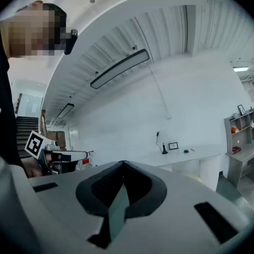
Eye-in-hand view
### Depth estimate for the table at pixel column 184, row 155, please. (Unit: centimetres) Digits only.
82.2

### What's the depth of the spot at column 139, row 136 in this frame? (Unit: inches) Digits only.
58.3

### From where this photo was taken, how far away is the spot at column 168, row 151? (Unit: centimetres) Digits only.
111.3

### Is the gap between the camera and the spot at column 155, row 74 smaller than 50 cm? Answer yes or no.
no

